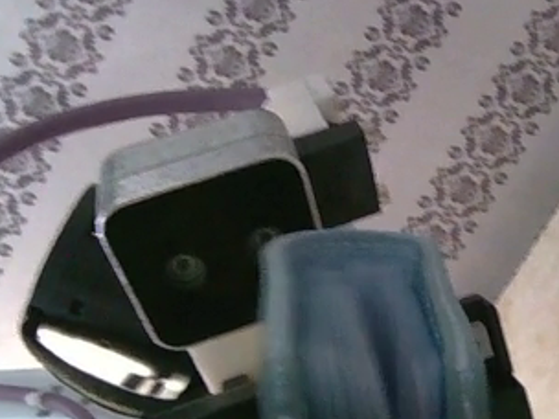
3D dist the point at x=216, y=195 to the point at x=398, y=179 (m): 0.589
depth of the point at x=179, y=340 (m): 0.170
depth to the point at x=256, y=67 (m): 0.695
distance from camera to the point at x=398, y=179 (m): 0.724
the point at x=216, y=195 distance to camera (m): 0.151
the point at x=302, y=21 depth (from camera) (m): 0.682
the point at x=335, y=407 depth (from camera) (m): 0.070
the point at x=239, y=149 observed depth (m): 0.153
